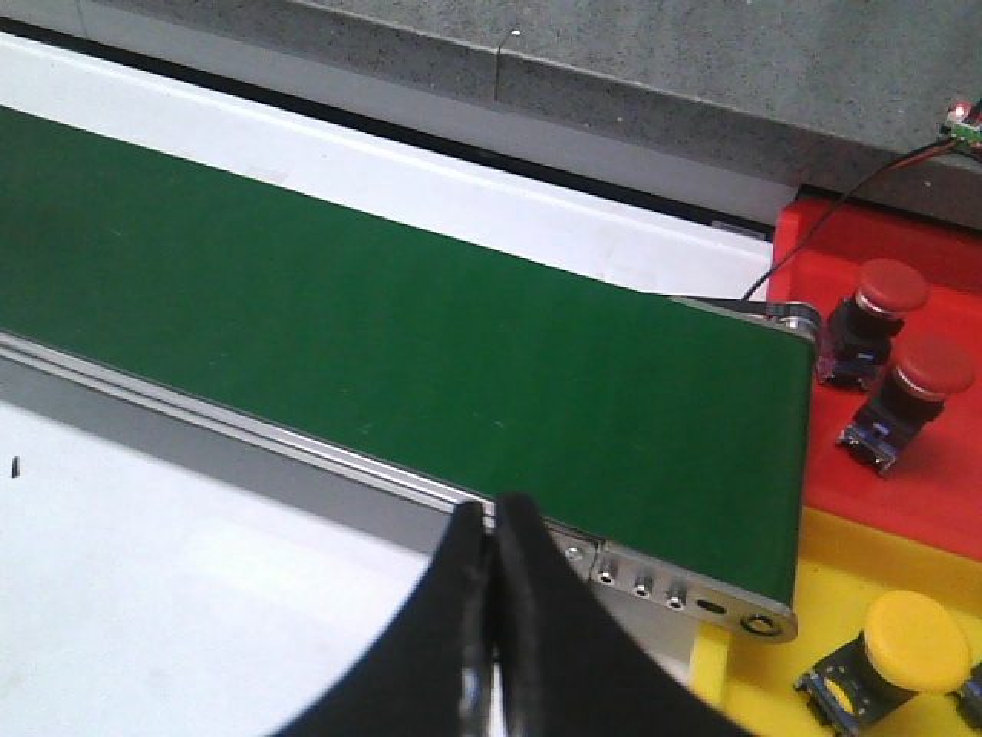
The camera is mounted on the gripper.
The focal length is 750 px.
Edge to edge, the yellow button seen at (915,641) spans 3.6cm.
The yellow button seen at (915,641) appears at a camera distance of 27.8cm.
